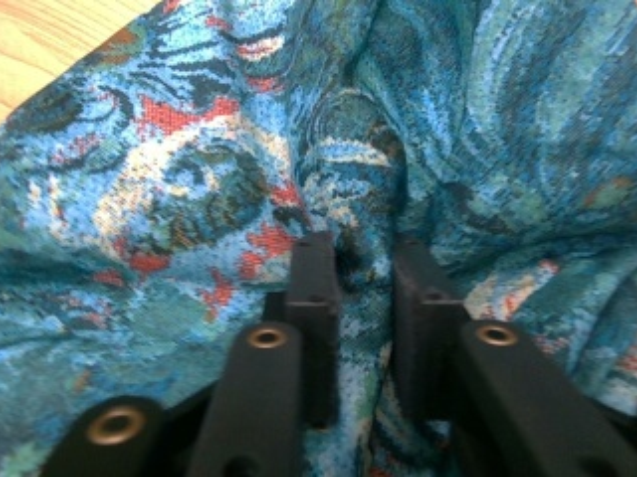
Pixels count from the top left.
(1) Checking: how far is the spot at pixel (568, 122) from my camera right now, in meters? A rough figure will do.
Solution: about 0.09 m
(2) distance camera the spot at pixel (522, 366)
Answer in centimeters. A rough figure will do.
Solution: about 6 cm
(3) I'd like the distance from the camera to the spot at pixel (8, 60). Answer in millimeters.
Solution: about 140 mm
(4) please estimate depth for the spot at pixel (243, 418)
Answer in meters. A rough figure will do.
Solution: about 0.05 m
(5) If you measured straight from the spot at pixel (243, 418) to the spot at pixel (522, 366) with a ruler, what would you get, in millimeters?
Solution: about 39 mm
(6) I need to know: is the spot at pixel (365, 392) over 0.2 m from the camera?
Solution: no
